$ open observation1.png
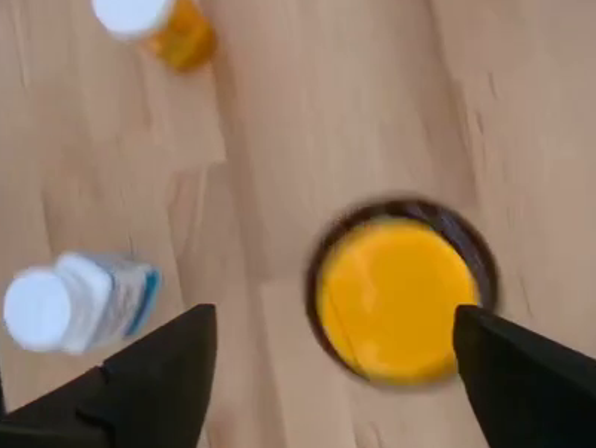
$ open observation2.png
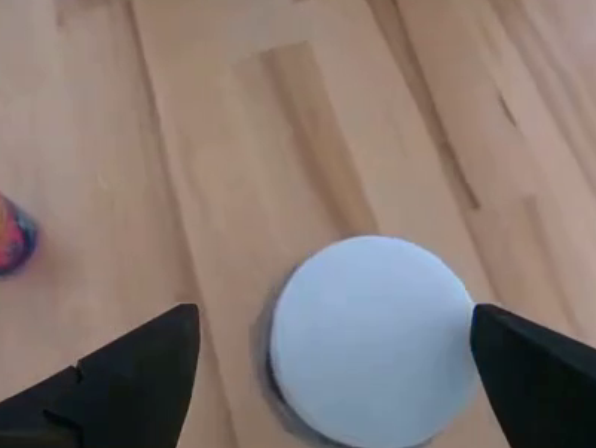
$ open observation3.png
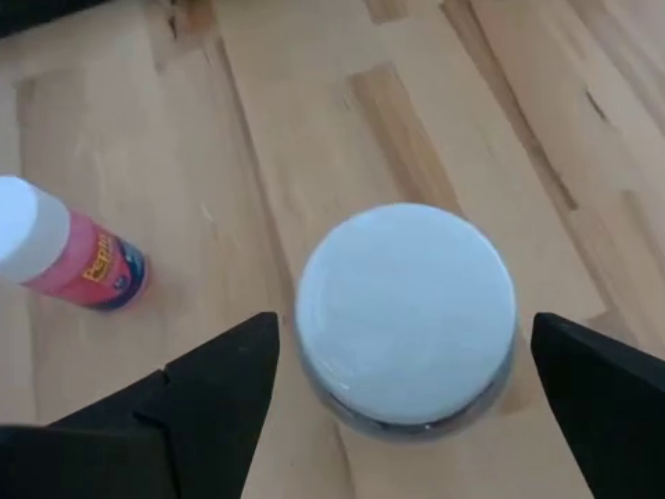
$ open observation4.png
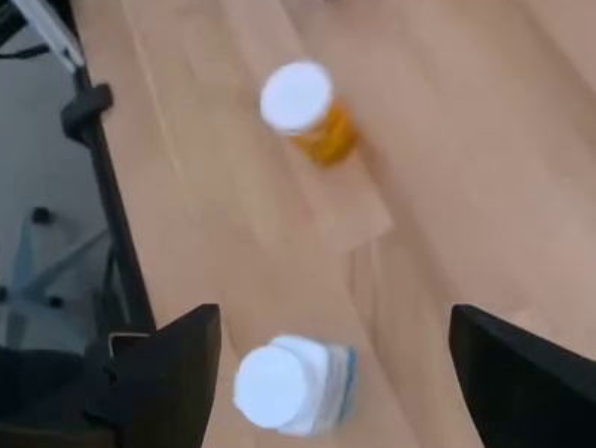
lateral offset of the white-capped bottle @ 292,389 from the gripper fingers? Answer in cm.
1.2 cm to the left
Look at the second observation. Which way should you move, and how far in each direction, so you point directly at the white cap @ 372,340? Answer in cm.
0.7 cm to the right; 0.5 cm down
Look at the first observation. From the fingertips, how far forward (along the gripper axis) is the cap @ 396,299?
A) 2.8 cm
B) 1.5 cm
A)
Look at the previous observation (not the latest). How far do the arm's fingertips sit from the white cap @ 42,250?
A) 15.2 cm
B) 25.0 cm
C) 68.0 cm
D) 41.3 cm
A)
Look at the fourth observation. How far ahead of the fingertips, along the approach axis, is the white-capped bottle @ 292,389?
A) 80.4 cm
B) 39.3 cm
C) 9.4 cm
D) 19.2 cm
C)
